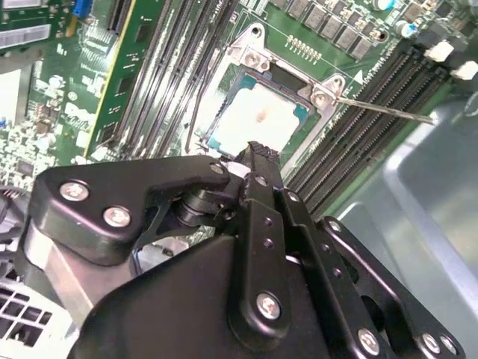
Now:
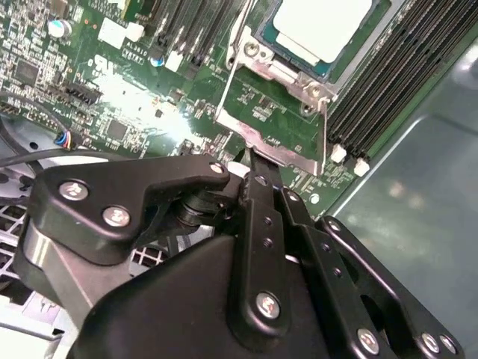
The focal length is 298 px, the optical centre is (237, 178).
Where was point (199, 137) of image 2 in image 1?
hidden
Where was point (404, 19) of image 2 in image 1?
[335, 126]
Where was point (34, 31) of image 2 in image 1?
[27, 140]
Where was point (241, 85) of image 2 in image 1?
hidden
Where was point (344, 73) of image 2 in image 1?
[285, 167]
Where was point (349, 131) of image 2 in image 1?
hidden
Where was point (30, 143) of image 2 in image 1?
hidden
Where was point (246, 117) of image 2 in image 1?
hidden
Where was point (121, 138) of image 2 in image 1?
hidden
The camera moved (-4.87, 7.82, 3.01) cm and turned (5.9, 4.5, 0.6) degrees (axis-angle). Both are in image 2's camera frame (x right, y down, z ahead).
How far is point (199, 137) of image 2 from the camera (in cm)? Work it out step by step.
Same point in image 1: hidden, so can't triangulate
Depth ≈ 19.8 cm
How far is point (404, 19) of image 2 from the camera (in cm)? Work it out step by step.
Same point in image 1: (335, 126)
Lens distortion: small
Corrected for the turn = (335, 126) rotated by (-5.9, -4.5, -0.6) degrees = (308, 157)
Shift in y = 157 - 19 = 138 px
Pixels from centre = 157 - 178 = -21 px
Depth = (focal length × move down - pixels from centre × move ahead) / shift = (298 × 7.82 - (-21) × 3.01) / 138 = (2330.36 - (-63.21)) / 138 = 2393.57 / 138 = 17.3 cm
